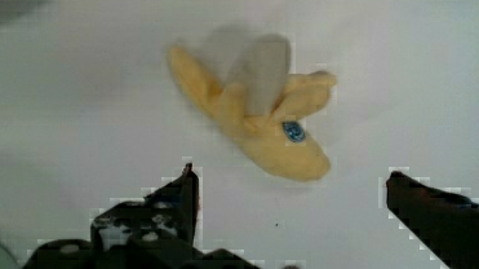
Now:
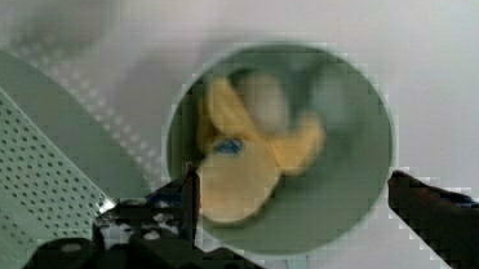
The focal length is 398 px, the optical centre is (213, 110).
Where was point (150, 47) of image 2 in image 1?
out of view
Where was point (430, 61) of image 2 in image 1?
out of view
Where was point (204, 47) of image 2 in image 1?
out of view
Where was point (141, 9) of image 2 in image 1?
out of view
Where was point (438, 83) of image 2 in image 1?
out of view
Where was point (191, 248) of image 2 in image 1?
on the gripper
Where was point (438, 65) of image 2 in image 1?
out of view
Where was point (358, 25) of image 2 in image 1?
out of view
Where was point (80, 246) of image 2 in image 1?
on the gripper
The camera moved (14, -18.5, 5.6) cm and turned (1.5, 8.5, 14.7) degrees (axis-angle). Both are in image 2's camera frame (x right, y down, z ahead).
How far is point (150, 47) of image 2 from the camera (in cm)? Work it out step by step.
Match in image 1: out of view, so can't triangulate
Estimated depth ≈ 29.8 cm
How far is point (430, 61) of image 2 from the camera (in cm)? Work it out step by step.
Match in image 1: out of view, so can't triangulate
Estimated depth ≈ 29.2 cm
